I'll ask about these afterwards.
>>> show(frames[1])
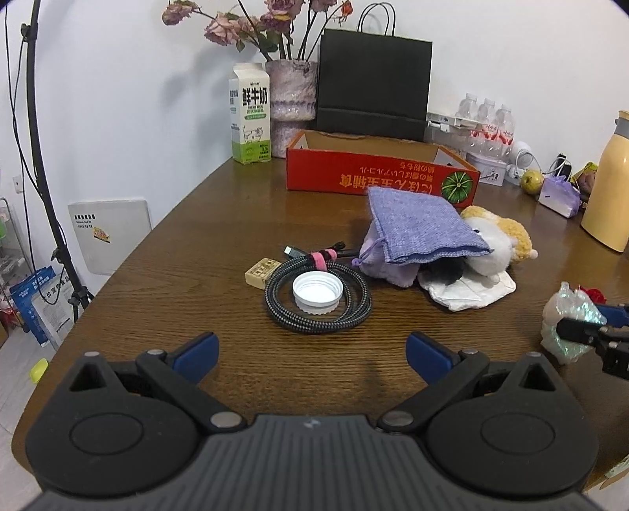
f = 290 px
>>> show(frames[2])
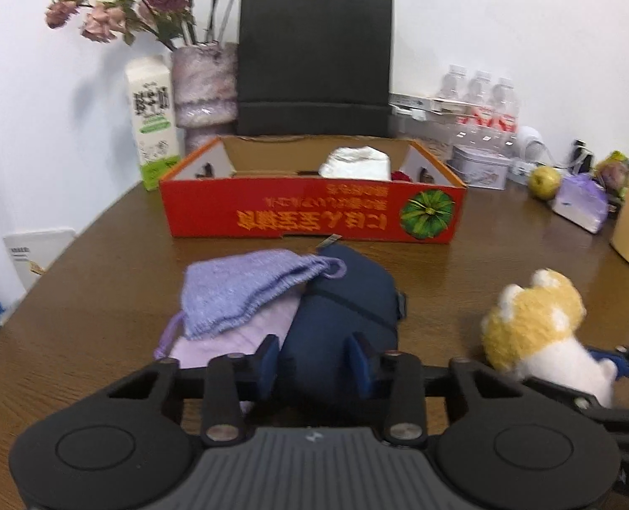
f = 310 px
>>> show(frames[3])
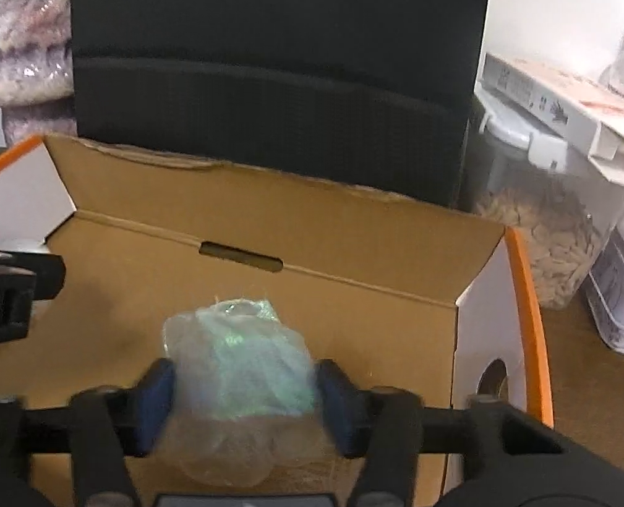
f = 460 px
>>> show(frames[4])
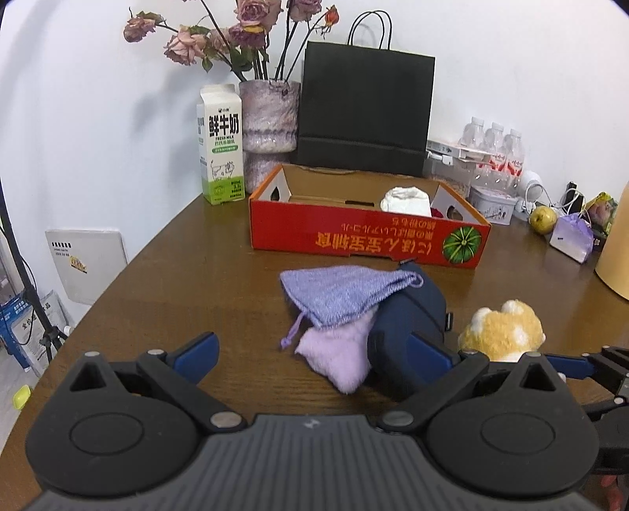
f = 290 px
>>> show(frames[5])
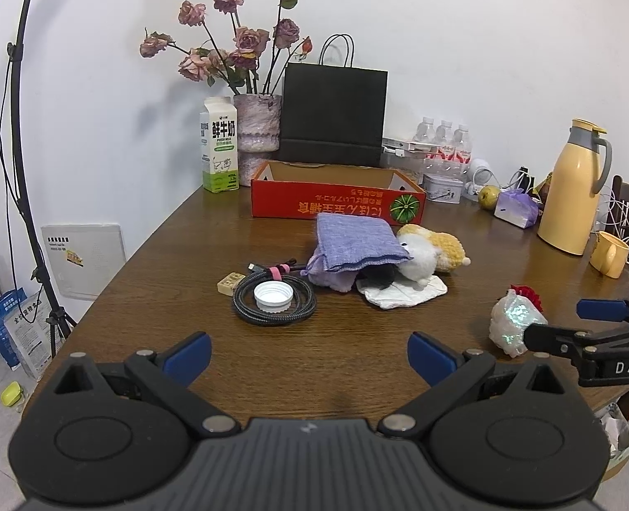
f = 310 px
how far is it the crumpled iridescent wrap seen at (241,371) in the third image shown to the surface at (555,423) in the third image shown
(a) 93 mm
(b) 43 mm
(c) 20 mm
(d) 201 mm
d
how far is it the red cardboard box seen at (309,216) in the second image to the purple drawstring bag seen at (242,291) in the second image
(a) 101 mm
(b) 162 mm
b
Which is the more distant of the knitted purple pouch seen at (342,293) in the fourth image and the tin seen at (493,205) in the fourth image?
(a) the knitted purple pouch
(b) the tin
b
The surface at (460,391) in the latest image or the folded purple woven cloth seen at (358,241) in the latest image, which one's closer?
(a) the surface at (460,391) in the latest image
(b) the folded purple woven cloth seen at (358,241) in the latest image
a
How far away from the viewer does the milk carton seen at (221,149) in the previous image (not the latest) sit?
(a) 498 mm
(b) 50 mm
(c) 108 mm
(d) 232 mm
a
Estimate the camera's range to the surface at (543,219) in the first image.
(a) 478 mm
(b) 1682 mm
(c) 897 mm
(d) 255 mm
a
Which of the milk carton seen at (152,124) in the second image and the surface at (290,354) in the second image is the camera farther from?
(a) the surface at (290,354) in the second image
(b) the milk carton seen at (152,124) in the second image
b
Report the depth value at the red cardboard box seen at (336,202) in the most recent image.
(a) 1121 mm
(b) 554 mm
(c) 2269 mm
b
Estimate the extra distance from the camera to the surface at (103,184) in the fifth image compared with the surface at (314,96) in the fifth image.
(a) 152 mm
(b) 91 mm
a
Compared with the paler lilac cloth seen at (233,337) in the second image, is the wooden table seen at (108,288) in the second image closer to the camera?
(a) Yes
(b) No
b
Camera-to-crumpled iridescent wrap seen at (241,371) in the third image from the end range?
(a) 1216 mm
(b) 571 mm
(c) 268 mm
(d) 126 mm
d
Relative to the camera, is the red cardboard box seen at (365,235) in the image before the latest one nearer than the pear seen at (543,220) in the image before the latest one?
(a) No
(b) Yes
b
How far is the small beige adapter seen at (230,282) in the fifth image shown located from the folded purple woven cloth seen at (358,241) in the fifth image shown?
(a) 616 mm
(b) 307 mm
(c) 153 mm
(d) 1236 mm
c
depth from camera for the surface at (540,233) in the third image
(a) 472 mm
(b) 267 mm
b
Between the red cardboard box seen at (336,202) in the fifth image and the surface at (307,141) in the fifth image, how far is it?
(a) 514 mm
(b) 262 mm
b
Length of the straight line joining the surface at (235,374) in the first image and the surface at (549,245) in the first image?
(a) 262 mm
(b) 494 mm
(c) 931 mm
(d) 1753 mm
b
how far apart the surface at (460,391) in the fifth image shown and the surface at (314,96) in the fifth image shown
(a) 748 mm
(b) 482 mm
a
